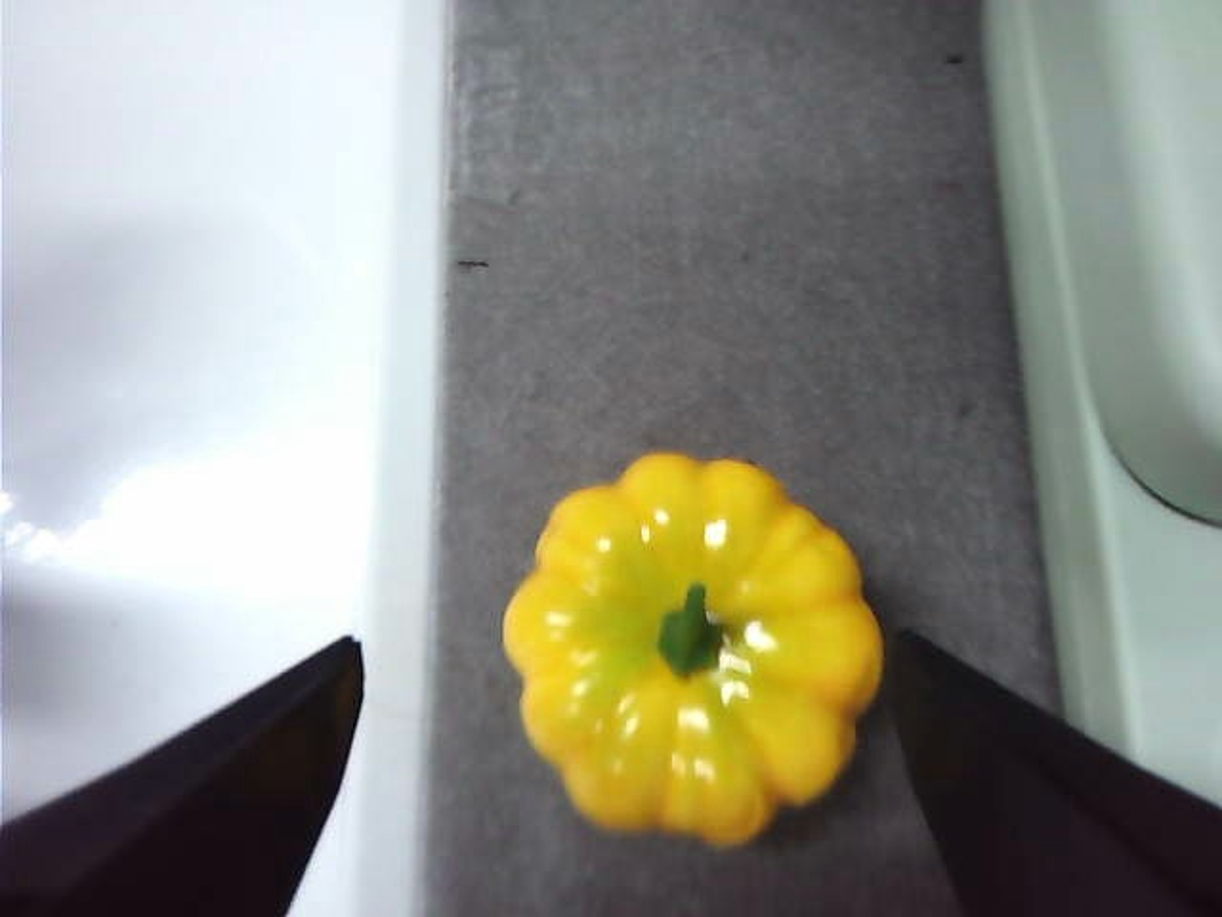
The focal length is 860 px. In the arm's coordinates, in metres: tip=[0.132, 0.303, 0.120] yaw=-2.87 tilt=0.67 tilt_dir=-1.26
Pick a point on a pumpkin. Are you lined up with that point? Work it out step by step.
Pumpkin: at (692, 640)
Spot straight below the gripper: (636, 677)
Error right in the picture ~ 0.010 m
Error up in the picture ~ 0.007 m
Picture right, in the arm's axes = (cos(yaw), sin(yaw)) = (cos(-2.87), sin(-2.87)) = (-0.963, -0.268)
Picture up, in the arm's axes = (-sin(yaw), cos(yaw)) = (0.268, -0.963)
Move = error right * picture right + error up * picture up = 0.010 * (-0.963, -0.268) + 0.007 * (0.268, -0.963) = (-0.008, -0.009) m
New position = tip + move = (0.132, 0.303) + (-0.008, -0.009) = (0.124, 0.294) m
Distance to move = sqrt((-0.008)**2 + (-0.009)**2) = 0.012 m
Lined up (within 0.02 m)? 0.012 < 0.02, so yes
